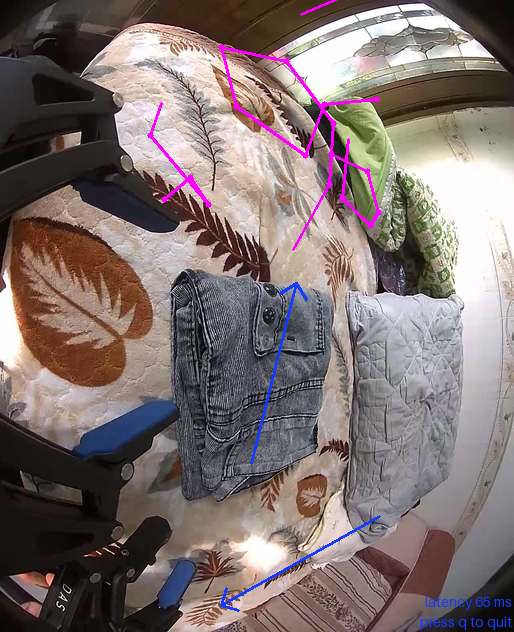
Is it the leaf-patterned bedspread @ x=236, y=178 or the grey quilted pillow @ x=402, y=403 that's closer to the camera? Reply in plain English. Between the leaf-patterned bedspread @ x=236, y=178 and the grey quilted pillow @ x=402, y=403, the lens is nearest to the leaf-patterned bedspread.
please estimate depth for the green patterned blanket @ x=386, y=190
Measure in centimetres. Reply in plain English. From the lens, the green patterned blanket @ x=386, y=190 is about 44.5 cm away.
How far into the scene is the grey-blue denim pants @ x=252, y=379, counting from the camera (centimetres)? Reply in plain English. Looking through the camera, the grey-blue denim pants @ x=252, y=379 are about 21.0 cm away.
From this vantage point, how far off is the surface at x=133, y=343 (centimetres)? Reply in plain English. Measured from the camera, the surface at x=133, y=343 is 18.3 cm away.
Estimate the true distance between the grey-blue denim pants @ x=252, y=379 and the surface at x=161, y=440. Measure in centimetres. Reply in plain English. Straight-line distance, the grey-blue denim pants @ x=252, y=379 to the surface at x=161, y=440: 10.0 cm.
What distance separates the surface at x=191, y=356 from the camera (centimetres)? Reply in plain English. The photo places the surface at x=191, y=356 at a depth of 18.2 cm.
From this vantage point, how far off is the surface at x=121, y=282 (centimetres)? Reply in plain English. The surface at x=121, y=282 sits 17.7 cm from the camera.
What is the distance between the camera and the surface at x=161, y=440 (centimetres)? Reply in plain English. The photo places the surface at x=161, y=440 at a depth of 18.9 cm.
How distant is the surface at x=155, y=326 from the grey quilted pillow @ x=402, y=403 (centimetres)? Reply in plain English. A string stretched from the grey quilted pillow @ x=402, y=403 to the surface at x=155, y=326 would measure 49.8 cm.
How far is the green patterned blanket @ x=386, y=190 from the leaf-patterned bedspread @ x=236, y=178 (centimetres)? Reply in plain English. Measured point to point, the green patterned blanket @ x=386, y=190 and the leaf-patterned bedspread @ x=236, y=178 are 41.4 cm apart.
